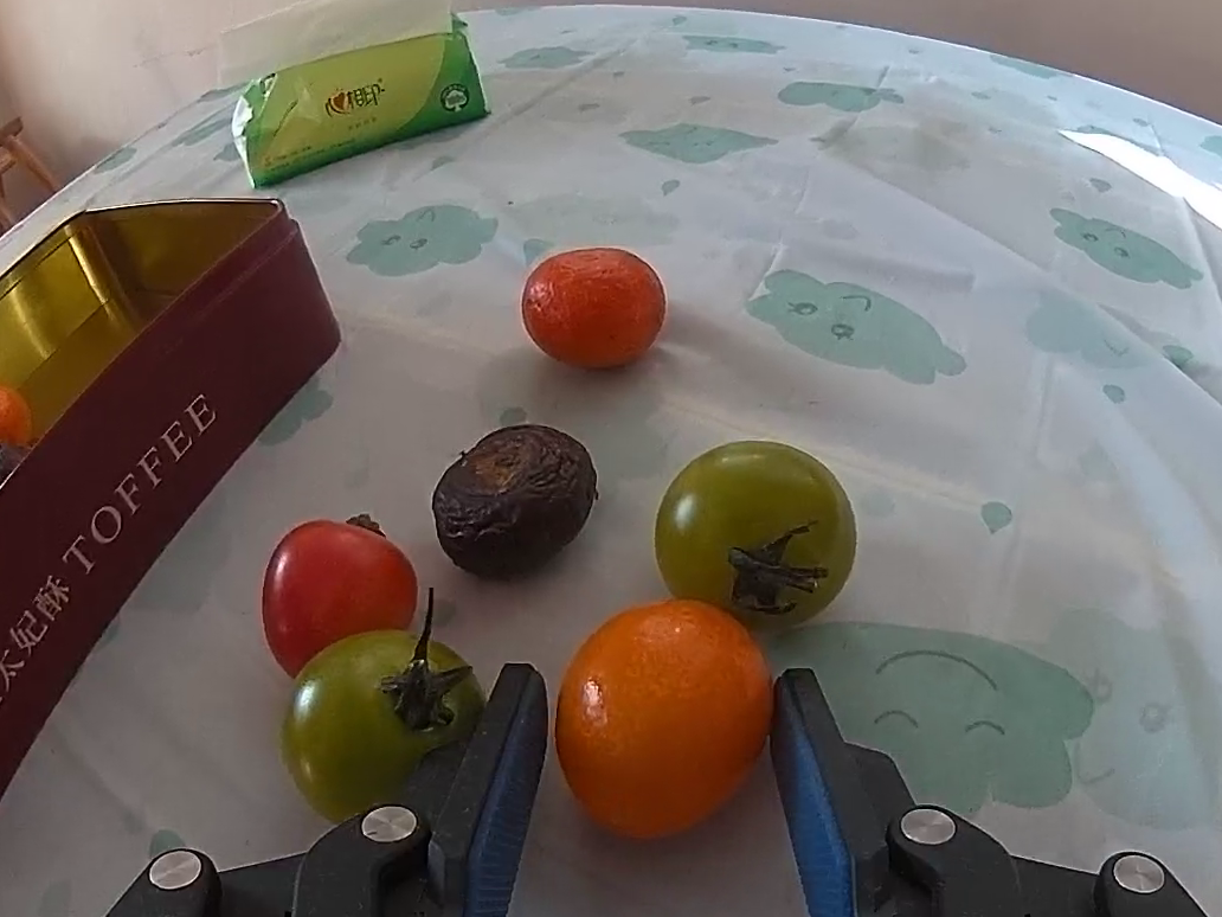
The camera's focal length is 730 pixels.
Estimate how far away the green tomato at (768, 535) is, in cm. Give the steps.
Real span ≈ 3.6 cm
Edges: (666, 494), (850, 568)
Span in the image = √((850 − 666)² + (568 − 494)²) = 198 px
Distance = focal length × real span / span in the image = 730 × 3.6 / 198 = 13.3 cm
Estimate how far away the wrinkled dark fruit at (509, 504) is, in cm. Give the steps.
Real span ≈ 3.6 cm
Edges: (449, 557), (579, 443)
Span in the image = √((579 − 449)² + (557 − 443)²) = 173 px
Distance = focal length × real span / span in the image = 730 × 3.6 / 173 = 15.2 cm
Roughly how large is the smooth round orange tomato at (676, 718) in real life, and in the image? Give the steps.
Real span ≈ 3.3 cm
Edges: (557, 718), (770, 718)
Span in the image = 770 − 557 = 213 px
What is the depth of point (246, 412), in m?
0.189
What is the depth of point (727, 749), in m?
0.104
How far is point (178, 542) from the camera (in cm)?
17.1
